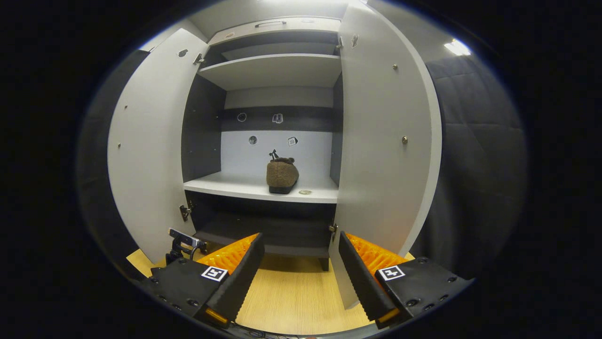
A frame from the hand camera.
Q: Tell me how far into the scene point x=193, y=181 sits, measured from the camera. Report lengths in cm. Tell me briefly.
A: Point x=193, y=181 lies at roughly 40.6 cm from the camera.
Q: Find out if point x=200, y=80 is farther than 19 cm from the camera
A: yes
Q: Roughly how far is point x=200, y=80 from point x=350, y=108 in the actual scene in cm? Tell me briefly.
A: Going straight from point x=200, y=80 to point x=350, y=108 covers 51.7 cm.
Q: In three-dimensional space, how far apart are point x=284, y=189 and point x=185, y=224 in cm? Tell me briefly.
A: Point x=284, y=189 and point x=185, y=224 are 34.7 cm apart.
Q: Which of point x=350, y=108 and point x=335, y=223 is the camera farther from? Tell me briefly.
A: Looking at point x=350, y=108 and point x=335, y=223, the one further back is point x=335, y=223.
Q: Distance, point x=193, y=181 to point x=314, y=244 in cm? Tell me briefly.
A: Point x=193, y=181 and point x=314, y=244 are 44.9 cm apart.
